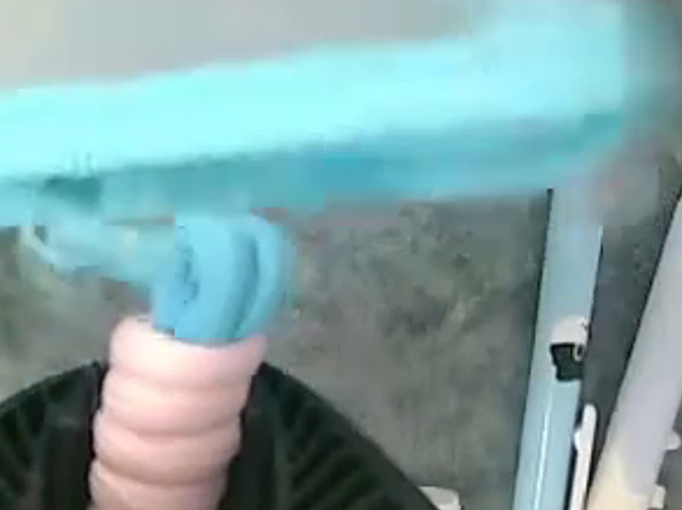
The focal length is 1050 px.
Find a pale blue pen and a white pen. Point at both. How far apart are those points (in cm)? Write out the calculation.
Pale blue pen: at (555, 425), depth ≈ 22.6 cm
White pen: at (673, 317), depth ≈ 22.5 cm
Difference in the image plane ≈ 3.4 cm
Depth difference = 22.6 − 22.5 = 0.1 cm
Total distance = √(difference in the image plane² + depth difference²) = √(3.4² + 0.1²) = 3.4 cm
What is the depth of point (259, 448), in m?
0.12
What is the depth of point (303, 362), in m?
0.23
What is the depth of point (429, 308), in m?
0.23
